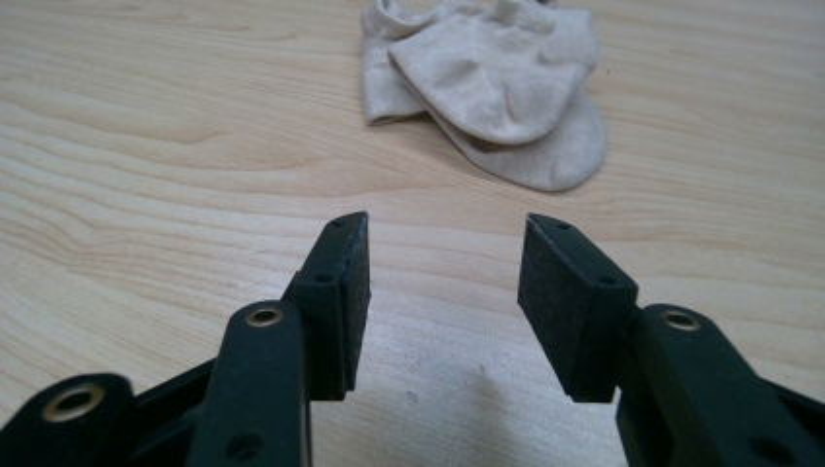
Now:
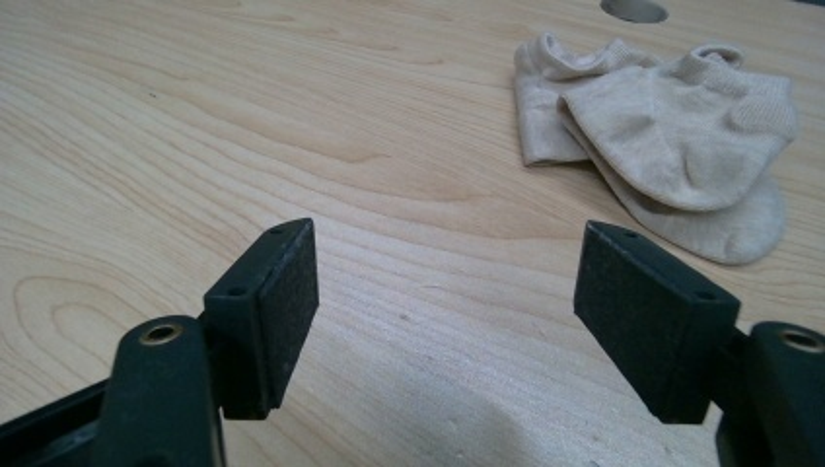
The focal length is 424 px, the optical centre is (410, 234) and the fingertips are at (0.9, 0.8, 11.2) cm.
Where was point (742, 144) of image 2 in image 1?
[551, 76]
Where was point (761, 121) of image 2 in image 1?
[565, 52]
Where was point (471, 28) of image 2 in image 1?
[327, 1]
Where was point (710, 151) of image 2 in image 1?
[525, 86]
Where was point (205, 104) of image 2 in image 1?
[29, 102]
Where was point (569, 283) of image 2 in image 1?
[403, 230]
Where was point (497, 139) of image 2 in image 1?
[341, 103]
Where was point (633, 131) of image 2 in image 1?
[457, 76]
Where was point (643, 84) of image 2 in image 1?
[466, 31]
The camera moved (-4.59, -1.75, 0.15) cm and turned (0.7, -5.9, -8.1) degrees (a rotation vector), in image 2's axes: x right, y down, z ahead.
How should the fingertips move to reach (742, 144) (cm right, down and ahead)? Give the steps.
Match in image 1: (551, 76)
Lens distortion: small
Corrected for the turn = (551, 76) rotated by (-0.7, 5.9, 8.1) degrees = (622, 101)
Disparity in x = 622 − 742 = -120 px
Pixels from centre = 622 − 410 = 212 px
Depth = (focal length × move right − pixels from centre × move ahead) ÷ disparity = (424 × (-4.59) − 212 × 0.15) ÷ (-120) = (-1946.16 − 31.8) ÷ (-120) = -1977.96 ÷ (-120) = 16.5 cm
Right of the camera ≈ 13.1 cm
Down from the camera ≈ -3.5 cm
From the fingertips = (right, down, depth) − fingertips = (13.1, -3.5, 16.5) − (0.9, 0.8, 11.2) = (12.2, -4.3, 5.3) cm
If I closed now, would that point be between the fingertips? no
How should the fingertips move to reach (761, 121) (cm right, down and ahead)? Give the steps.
Match in image 1: (565, 52)
Lens distortion: small
Corrected for the turn = (565, 52) rotated by (-0.7, 5.9, 8.1) degrees = (641, 77)
Disparity in x = 641 − 761 = -120 px
Pixels from centre = 641 − 410 = 231 px
Depth = (focal length × move right − pixels from centre × move ahead) ÷ disparity = (424 × (-4.59) − 231 × 0.15) ÷ (-120) = (-1946.16 − 34.65) ÷ (-120) = -1980.81 ÷ (-120) = 16.5 cm
Right of the camera ≈ 13.8 cm
Down from the camera ≈ -4.5 cm
From the fingertips = (right, down, depth) − fingertips = (13.8, -4.5, 16.5) − (0.9, 0.8, 11.2) = (12.9, -5.3, 5.3) cm
If I closed now, would that point be between the fingertips? no
